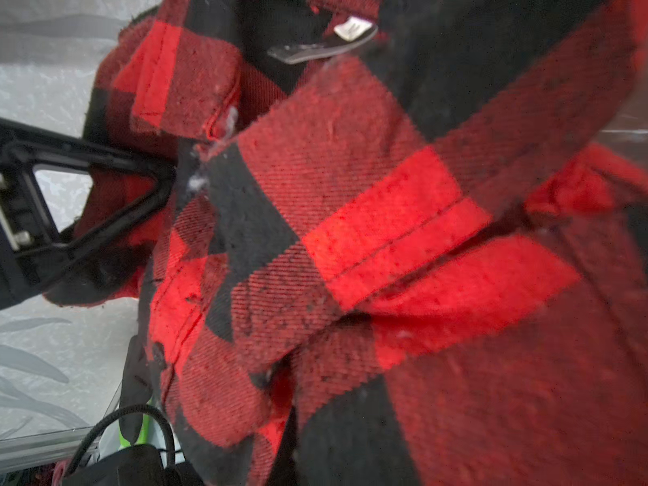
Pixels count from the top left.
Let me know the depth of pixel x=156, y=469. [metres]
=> 0.250 metres.
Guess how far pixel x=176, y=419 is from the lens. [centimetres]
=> Roughly 8.6 centimetres from the viewpoint.
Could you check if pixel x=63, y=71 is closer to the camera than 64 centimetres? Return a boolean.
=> true
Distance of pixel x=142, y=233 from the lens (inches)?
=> It's roughly 5.3 inches from the lens.
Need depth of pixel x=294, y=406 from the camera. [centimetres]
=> Approximately 6.5 centimetres.
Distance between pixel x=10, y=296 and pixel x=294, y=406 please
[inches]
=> 4.4 inches or so.
